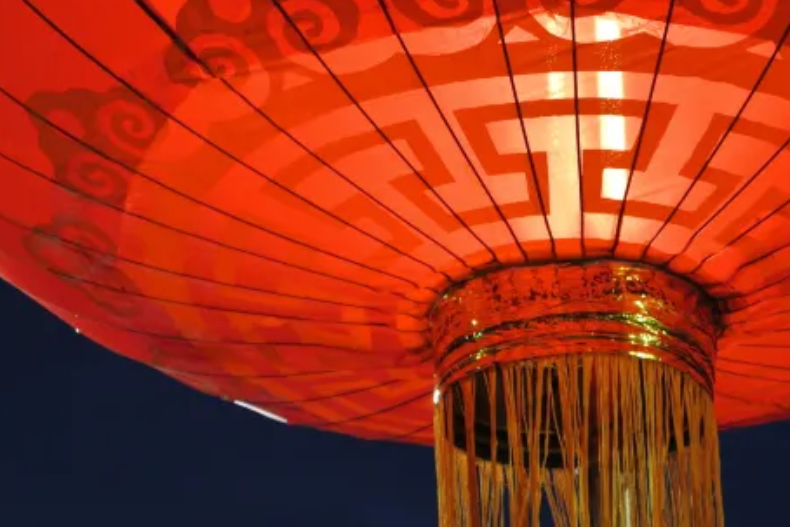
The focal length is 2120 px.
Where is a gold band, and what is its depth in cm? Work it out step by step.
Pixel: (573, 317)
Endpoints: (430, 320), (712, 317)
Size in pixels = √((712 − 430)² + (320 − 317)²) = 282 px
Physical size ≈ 25.0 cm
Depth = focal length × physical size ÷ size in pixels = 2120 × 25.0 ÷ 282 = 187.9 cm
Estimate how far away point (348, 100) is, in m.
1.578
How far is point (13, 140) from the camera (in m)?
1.645
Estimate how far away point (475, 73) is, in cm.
156.0
